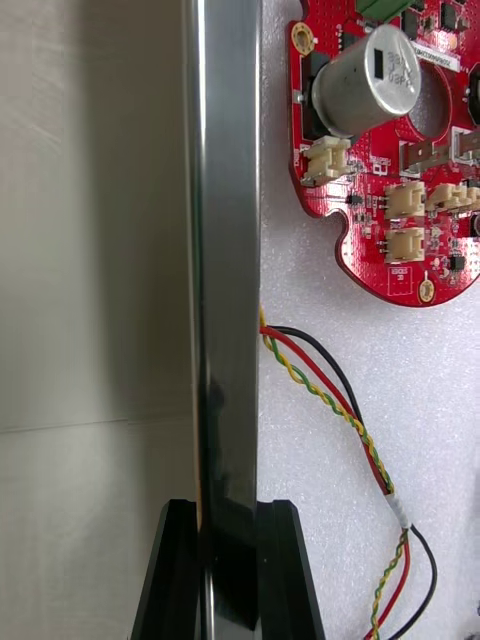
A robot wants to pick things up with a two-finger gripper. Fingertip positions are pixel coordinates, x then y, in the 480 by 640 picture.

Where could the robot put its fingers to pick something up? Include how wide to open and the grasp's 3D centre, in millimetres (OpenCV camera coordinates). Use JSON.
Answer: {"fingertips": [[391, 165], [412, 280]], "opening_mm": 39, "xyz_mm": [57, -31, 130]}

